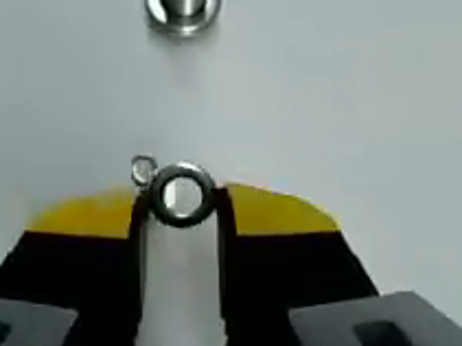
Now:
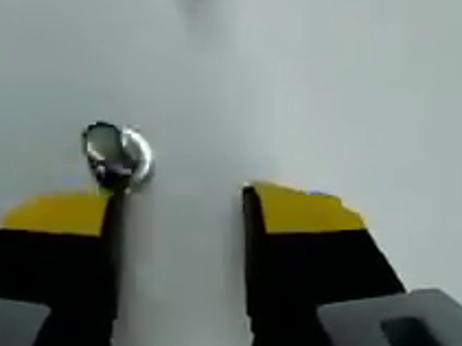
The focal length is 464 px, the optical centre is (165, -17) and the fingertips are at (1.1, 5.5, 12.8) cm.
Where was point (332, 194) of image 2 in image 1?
[306, 198]
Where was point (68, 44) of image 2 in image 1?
[80, 107]
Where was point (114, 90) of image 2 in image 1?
[119, 140]
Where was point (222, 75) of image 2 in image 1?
[202, 124]
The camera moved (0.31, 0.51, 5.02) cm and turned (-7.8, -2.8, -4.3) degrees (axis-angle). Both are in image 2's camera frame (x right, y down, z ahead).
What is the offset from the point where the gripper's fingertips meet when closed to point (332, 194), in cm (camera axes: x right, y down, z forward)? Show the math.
In image 1: (306, 198)
Lens distortion: too large to triangulate
Depth ≈ 13.8 cm
Right of the camera ≈ 5.6 cm
Down from the camera ≈ 7.1 cm
From the fingertips = (right, down, depth) - fingertips = (5.6, 7.1, 13.8) - (1.1, 5.5, 12.8) = (4.5, 1.6, 1.0) cm
Is that point where the fingertips would close? maybe
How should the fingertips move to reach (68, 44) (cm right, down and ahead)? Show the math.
In image 1: (80, 107)
Lens distortion: too large to triangulate
Depth ≈ 16.4 cm
Right of the camera = (x - centre x) * depth / focal length = (68 - 165) * 16.4 / 464 = -3.4 cm
Down from the camera = (y - centre y) * depth / focal length = (44 - (-17)) * 16.4 / 464 = 2.2 cm
From the fingertips = (right, down, depth) - fingertips = (-3.4, 2.2, 16.4) - (1.1, 5.5, 12.8) = (-4.5, -3.3, 3.6) cm
Is that point where the fingertips would close? no
